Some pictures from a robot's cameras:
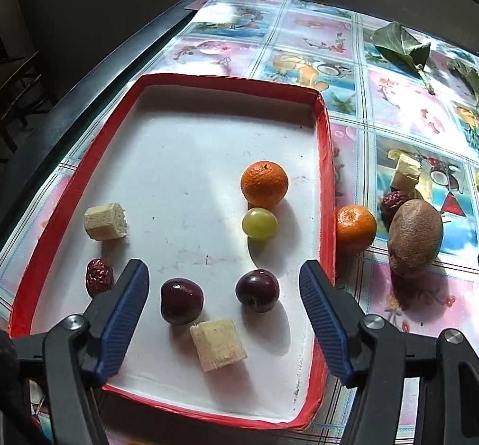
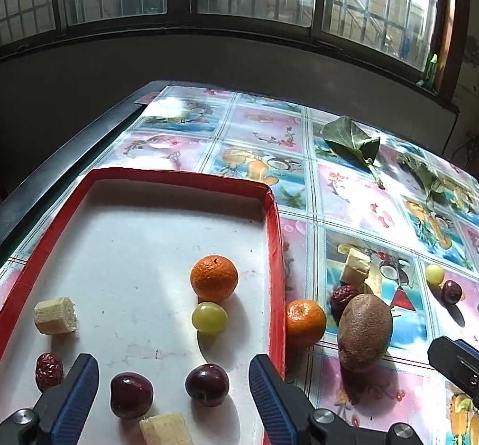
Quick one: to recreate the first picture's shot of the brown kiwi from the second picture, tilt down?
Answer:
Yes.
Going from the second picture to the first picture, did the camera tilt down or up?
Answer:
Down.
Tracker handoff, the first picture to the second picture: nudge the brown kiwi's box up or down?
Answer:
Down.
